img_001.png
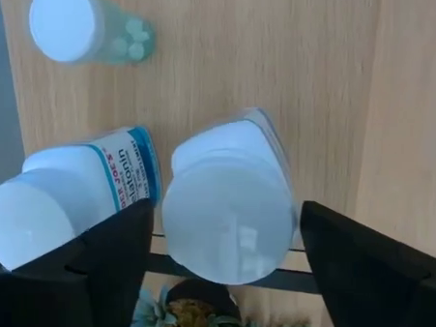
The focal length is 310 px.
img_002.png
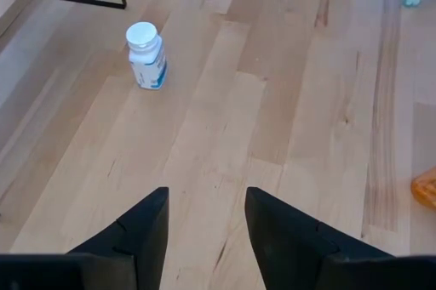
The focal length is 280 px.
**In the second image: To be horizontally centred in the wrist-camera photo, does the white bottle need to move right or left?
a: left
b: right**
b

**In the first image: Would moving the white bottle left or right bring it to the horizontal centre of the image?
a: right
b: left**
a

